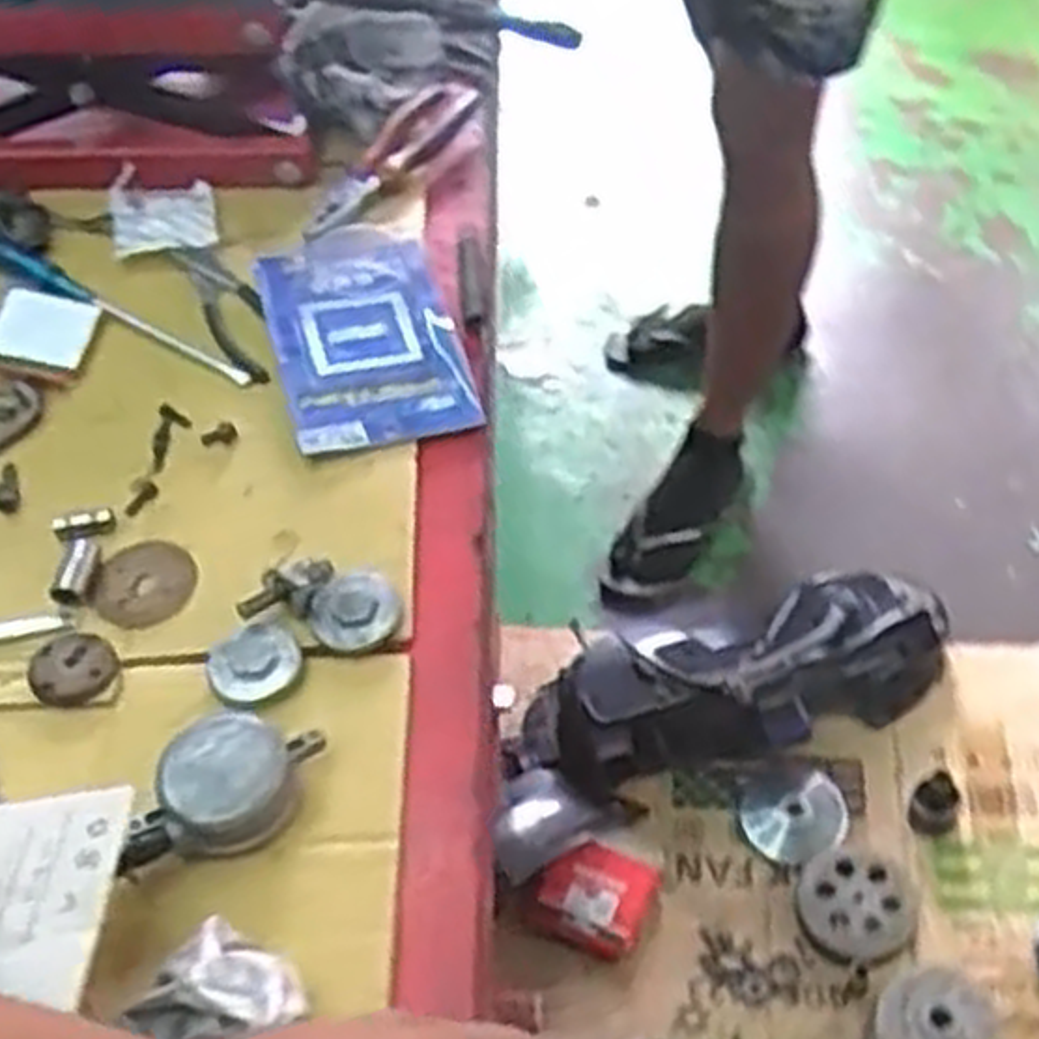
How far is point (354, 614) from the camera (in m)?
0.864
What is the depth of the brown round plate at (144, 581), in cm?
90.0
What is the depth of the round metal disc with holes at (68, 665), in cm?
86.5
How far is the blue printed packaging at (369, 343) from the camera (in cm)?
103.4
